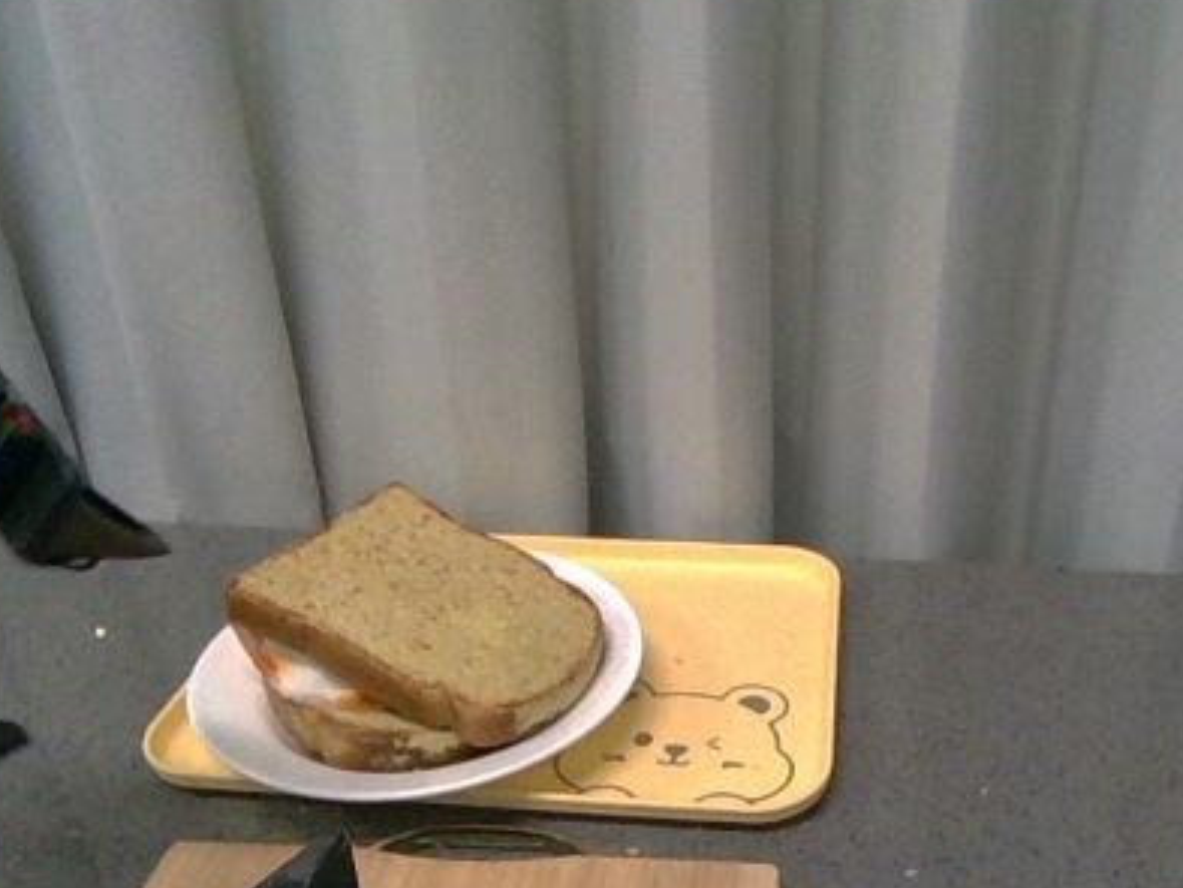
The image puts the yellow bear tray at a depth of 55.8 centimeters.
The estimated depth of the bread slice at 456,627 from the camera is 52.2 centimeters.
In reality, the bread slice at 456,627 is 14.2 centimeters wide.
